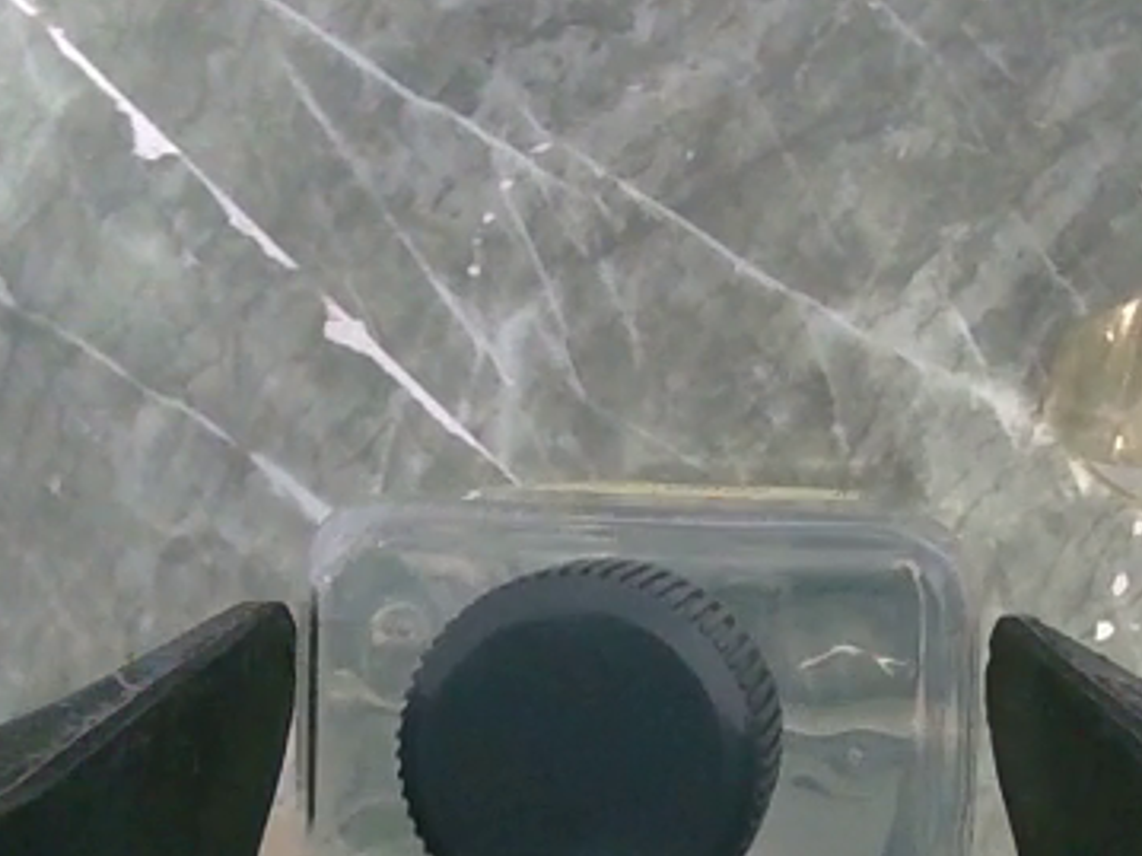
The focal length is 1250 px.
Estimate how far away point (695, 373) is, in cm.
29.2
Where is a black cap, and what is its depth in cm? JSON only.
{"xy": [593, 714], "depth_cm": 11.1}
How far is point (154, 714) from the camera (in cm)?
10.8
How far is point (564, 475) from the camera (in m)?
0.298
